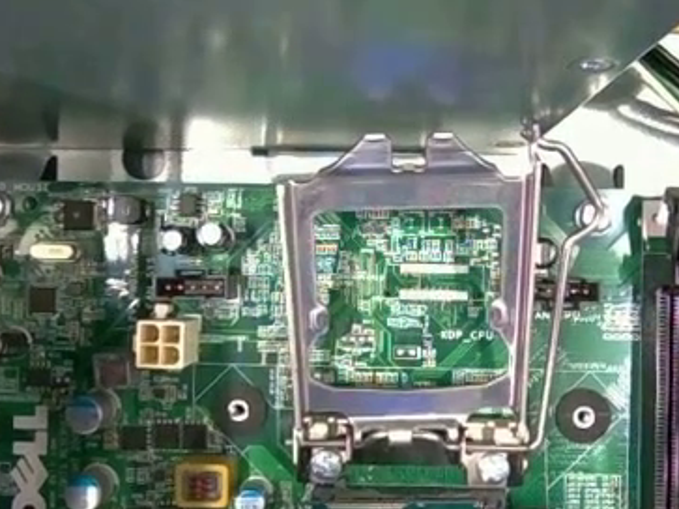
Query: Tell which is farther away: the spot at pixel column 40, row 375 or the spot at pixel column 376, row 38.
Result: spot at pixel column 40, row 375
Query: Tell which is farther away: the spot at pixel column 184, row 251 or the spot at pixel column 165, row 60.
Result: spot at pixel column 184, row 251
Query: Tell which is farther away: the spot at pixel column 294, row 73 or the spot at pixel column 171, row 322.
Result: spot at pixel column 171, row 322
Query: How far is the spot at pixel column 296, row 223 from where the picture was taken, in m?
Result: 0.139
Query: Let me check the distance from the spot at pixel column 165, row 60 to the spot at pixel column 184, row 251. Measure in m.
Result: 0.069
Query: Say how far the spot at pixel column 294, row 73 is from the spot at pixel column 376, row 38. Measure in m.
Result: 0.019
